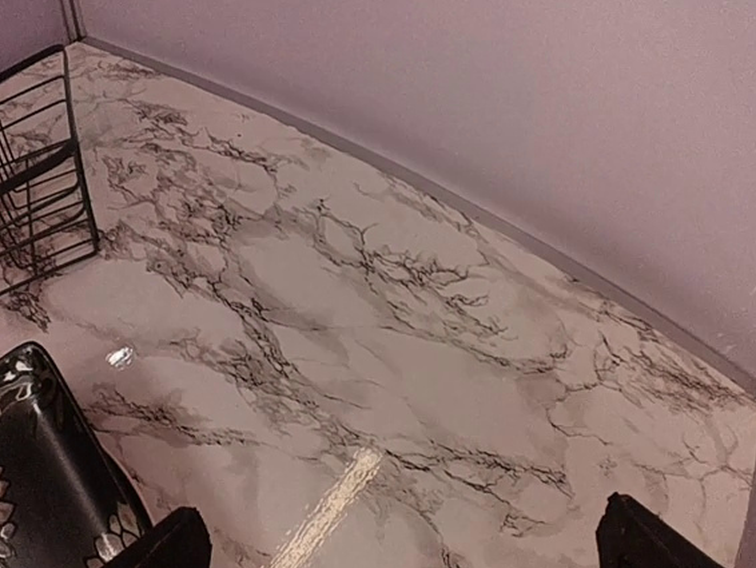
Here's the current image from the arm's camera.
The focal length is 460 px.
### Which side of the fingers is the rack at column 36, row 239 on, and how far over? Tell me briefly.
Around 335 millimetres to the left.

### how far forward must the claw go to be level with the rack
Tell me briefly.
Roughly 266 millimetres.

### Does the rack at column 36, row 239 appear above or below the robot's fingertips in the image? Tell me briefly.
The rack at column 36, row 239 appears above the robot's fingertips in the image.

